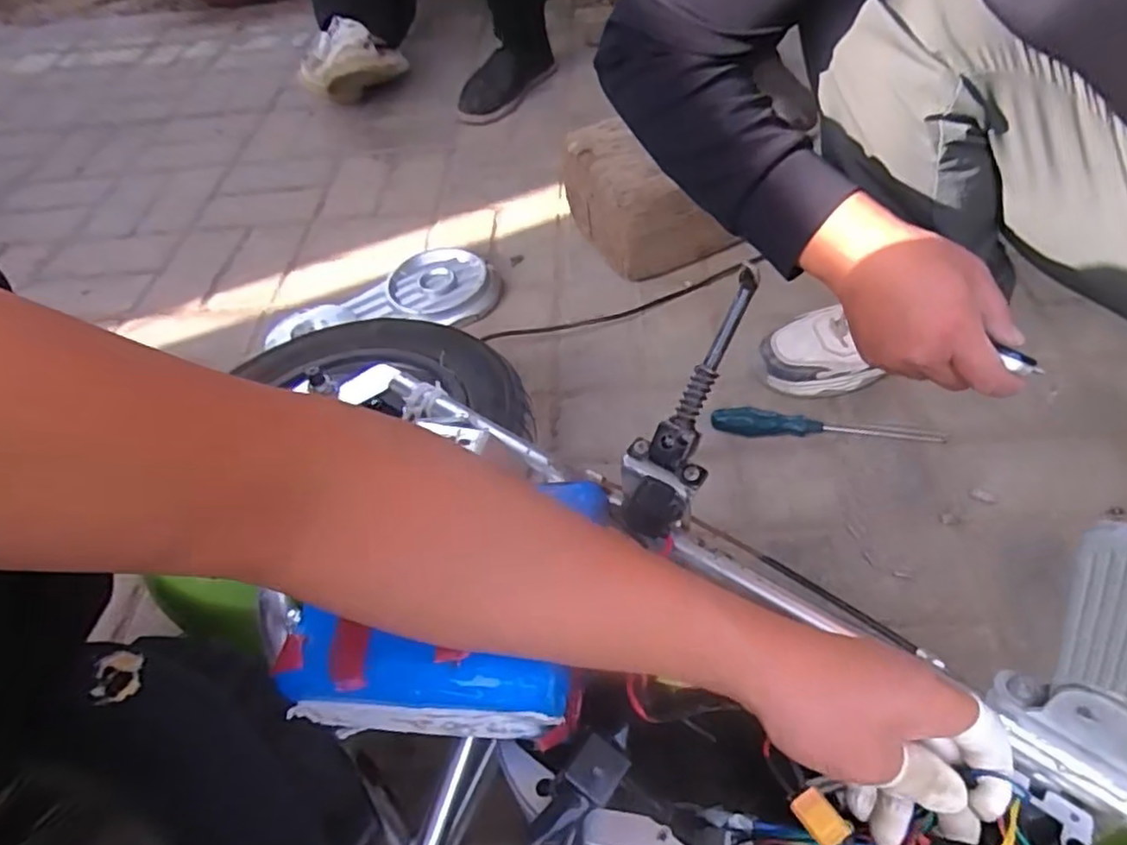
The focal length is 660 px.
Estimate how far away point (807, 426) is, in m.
0.678
